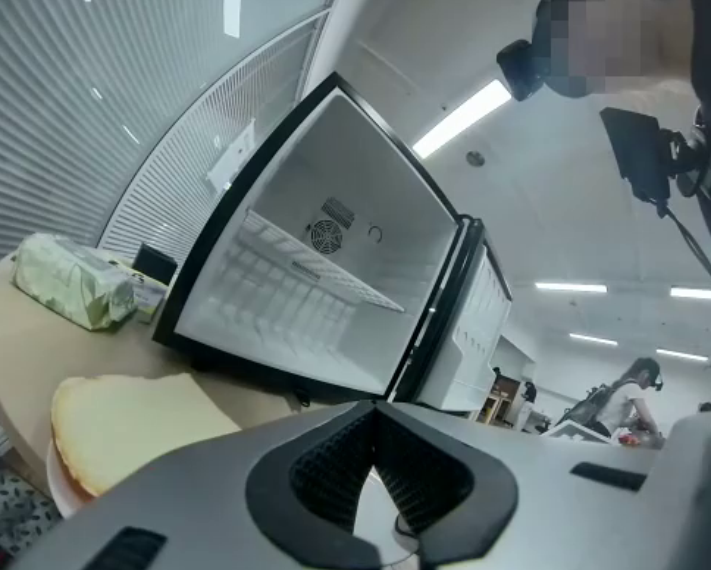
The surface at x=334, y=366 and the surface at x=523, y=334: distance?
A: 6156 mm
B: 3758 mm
A
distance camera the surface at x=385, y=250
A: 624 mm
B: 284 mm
A
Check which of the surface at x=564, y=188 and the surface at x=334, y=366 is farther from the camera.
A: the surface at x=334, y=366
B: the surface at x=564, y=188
B
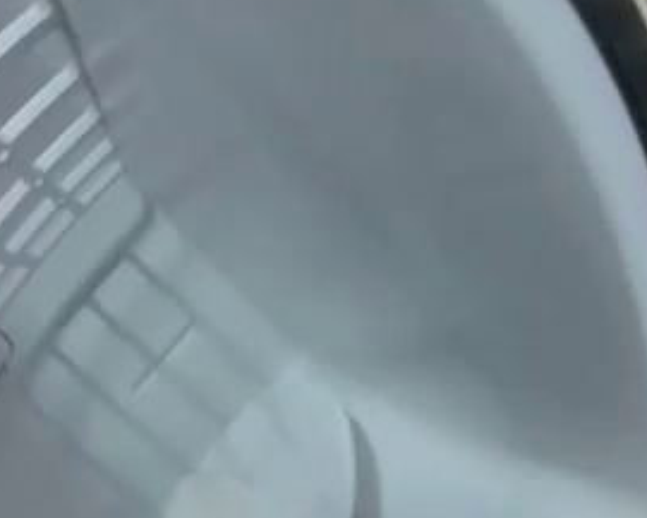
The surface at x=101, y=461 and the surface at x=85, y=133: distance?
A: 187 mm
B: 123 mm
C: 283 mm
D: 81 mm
A
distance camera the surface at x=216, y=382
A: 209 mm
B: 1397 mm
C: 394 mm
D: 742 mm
A
